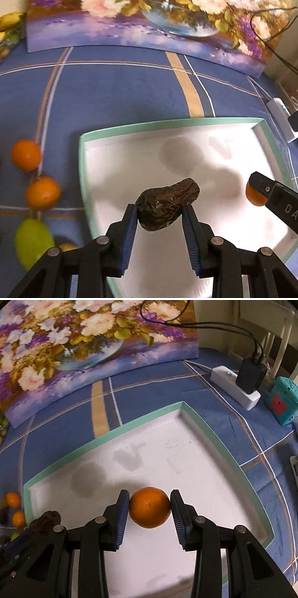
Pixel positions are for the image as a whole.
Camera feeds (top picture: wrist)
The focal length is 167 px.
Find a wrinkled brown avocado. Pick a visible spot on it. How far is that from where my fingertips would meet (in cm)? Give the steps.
Where the fingertips would meet: pixel (157, 207), depth ≈ 13.1 cm
Wrinkled brown avocado: pixel (166, 205), depth ≈ 12.0 cm
Forward = object depth - fingertip depth = 12.0 - 13.1 = -1.1 cm
Right of the fingertips ≈ 0.7 cm
Down from the fingertips ≈ -0.5 cm
Straight-line distance = √(forward² + right² + down²) = √((-1.1)² + 0.7² + (-0.5)²) = 1.4 cm
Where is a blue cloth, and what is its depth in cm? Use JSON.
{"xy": [114, 90], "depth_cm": 21.1}
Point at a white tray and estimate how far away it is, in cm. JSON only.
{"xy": [128, 136], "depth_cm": 17.8}
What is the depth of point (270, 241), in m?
0.20
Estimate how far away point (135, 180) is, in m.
0.17
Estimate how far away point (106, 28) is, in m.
0.22
